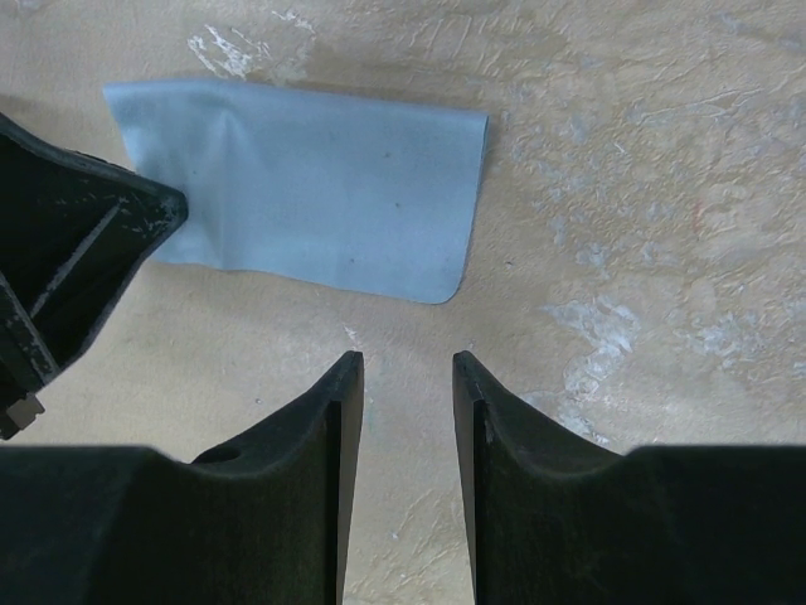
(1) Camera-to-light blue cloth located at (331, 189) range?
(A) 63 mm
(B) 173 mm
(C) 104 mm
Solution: B
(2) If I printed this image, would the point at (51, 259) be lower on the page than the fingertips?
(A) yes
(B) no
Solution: B
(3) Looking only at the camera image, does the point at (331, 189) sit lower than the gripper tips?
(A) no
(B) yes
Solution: A
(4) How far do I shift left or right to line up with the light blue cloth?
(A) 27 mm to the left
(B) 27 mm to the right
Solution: A
